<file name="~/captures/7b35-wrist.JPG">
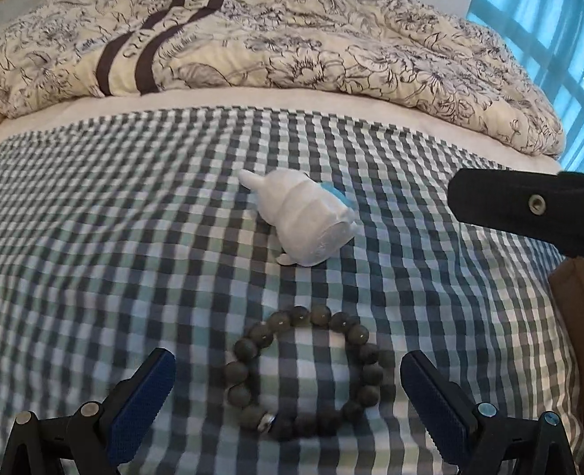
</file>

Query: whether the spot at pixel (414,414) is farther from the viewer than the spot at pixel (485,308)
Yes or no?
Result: No.
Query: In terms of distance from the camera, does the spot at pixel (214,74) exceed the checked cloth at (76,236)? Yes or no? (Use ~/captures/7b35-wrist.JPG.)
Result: Yes.
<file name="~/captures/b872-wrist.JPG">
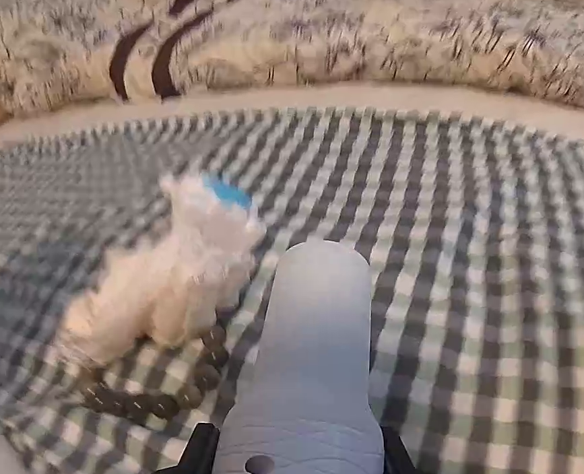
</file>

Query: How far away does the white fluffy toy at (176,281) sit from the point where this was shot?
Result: Roughly 172 mm.
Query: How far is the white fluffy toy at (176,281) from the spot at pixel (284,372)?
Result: Roughly 87 mm.
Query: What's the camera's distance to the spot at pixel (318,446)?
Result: Roughly 82 mm.
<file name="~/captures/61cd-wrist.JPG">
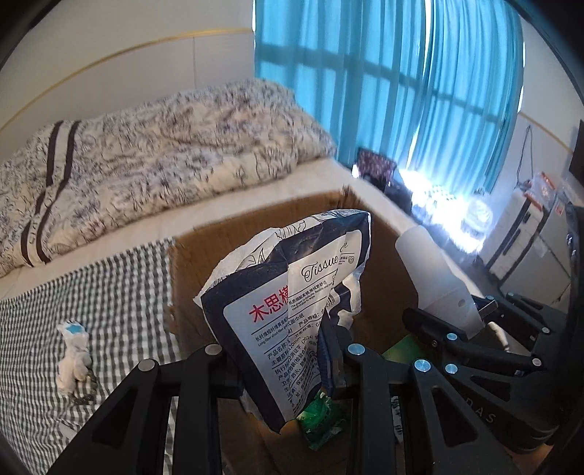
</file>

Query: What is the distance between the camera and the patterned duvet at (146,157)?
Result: Roughly 586 mm.
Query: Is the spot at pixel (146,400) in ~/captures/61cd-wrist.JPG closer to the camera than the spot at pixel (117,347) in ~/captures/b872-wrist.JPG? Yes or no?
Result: Yes.
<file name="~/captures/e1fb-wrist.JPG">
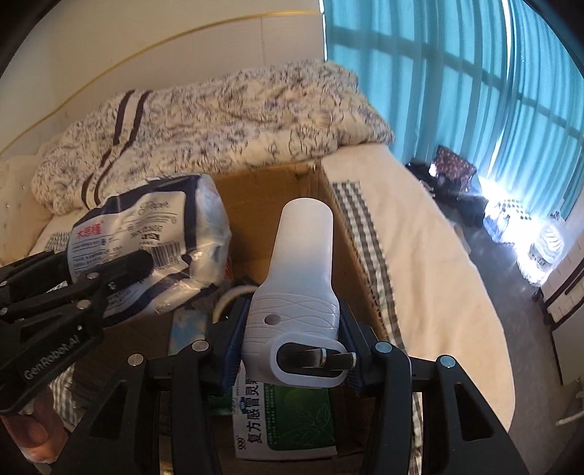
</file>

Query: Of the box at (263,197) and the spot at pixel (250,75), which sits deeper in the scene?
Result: The spot at pixel (250,75).
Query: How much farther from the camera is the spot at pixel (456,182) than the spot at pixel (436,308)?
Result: Roughly 1062 mm.
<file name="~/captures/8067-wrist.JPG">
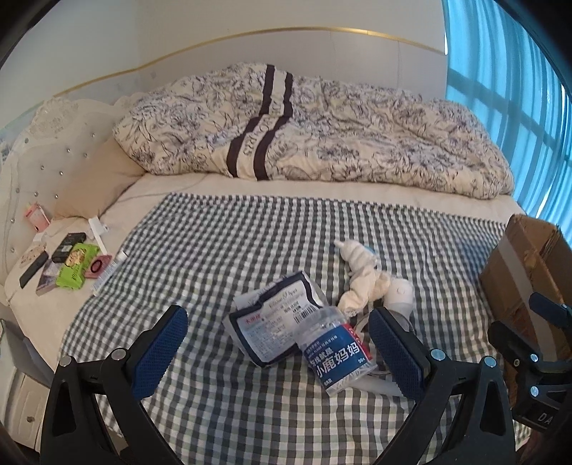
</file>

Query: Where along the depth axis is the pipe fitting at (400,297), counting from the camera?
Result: Roughly 251 mm.
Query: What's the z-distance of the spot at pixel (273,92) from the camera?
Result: Roughly 736 mm.
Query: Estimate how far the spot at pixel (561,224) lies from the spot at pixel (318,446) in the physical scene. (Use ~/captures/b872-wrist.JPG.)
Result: Roughly 220 mm.
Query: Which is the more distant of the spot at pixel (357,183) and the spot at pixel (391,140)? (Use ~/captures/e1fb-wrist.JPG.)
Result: The spot at pixel (391,140).
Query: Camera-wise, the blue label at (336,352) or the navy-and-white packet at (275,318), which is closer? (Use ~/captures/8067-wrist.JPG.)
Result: The blue label.
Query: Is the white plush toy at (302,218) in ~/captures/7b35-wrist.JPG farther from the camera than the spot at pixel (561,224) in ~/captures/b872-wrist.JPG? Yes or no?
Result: No.
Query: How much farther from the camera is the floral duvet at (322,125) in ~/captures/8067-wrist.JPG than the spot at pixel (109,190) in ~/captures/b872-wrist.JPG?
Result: 376 mm.
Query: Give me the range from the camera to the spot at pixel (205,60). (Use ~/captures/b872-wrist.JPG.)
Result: Roughly 502 mm.
